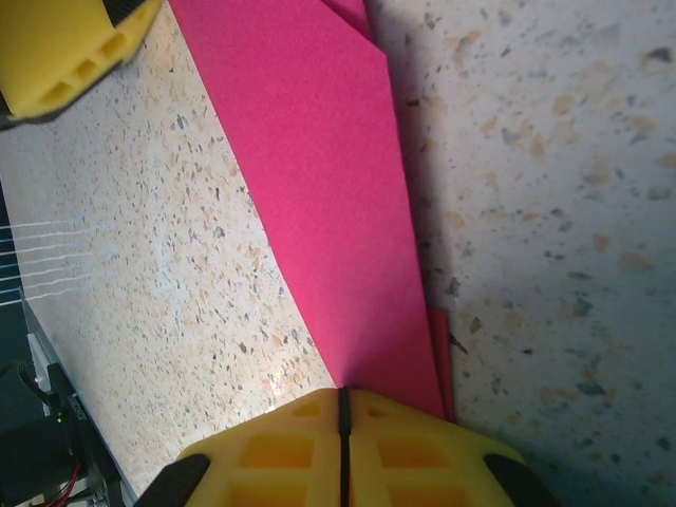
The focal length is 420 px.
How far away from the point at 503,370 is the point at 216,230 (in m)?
0.09

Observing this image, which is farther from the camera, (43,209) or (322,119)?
(43,209)

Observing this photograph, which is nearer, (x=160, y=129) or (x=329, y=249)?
(x=329, y=249)

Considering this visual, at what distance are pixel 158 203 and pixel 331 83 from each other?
10.6 centimetres

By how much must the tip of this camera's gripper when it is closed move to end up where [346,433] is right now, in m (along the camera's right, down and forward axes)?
(0.000, -0.006, -0.025)

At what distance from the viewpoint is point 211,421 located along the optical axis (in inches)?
6.32

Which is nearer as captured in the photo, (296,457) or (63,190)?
(296,457)

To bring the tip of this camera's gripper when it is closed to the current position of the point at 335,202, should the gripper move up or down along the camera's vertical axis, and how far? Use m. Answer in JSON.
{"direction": "up", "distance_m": 0.046}

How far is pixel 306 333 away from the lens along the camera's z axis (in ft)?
0.34

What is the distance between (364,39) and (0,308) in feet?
2.33

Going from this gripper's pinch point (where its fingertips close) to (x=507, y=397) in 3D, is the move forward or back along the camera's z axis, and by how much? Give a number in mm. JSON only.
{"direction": "back", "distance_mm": 26}

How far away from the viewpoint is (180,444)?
0.643 ft

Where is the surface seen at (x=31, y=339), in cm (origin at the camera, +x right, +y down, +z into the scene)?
(-44.1, 11.7, 58.5)

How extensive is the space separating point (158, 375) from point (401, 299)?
165 mm

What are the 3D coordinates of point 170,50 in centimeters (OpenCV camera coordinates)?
(-5.3, -6.5, 12.7)

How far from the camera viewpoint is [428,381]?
75 mm

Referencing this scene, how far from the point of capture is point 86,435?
13.97 inches

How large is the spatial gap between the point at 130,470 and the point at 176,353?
175mm

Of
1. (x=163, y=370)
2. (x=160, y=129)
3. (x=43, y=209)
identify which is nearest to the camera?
(x=160, y=129)

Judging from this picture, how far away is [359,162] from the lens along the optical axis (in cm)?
7.6

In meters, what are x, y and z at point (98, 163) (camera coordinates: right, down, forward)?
(-0.120, -0.047, 0.204)

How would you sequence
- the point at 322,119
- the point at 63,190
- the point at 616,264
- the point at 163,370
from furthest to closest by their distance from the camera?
the point at 63,190 > the point at 163,370 > the point at 322,119 > the point at 616,264

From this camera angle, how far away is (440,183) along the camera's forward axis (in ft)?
0.23

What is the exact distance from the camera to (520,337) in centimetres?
6.4

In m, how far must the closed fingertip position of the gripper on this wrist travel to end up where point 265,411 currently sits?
0.04

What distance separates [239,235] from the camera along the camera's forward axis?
118mm

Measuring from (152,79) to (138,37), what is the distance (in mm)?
13
